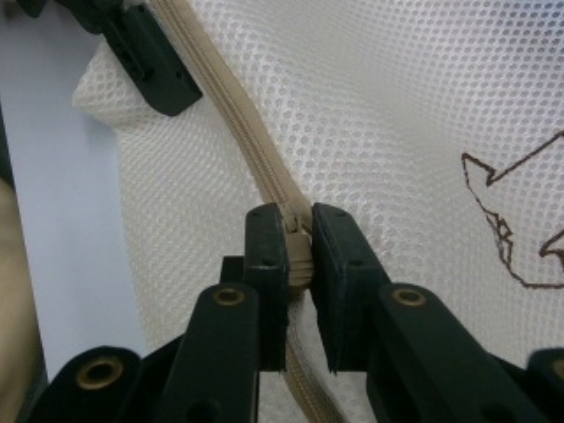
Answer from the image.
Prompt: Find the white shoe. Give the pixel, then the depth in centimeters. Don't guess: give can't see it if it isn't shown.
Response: can't see it

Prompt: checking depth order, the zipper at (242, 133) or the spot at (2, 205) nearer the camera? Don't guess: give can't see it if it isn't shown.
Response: The zipper at (242, 133) is closest.

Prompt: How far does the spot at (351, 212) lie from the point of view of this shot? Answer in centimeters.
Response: Somewhere near 11.1 cm.

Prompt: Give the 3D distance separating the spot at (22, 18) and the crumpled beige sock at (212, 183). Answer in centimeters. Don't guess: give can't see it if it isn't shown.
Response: can't see it

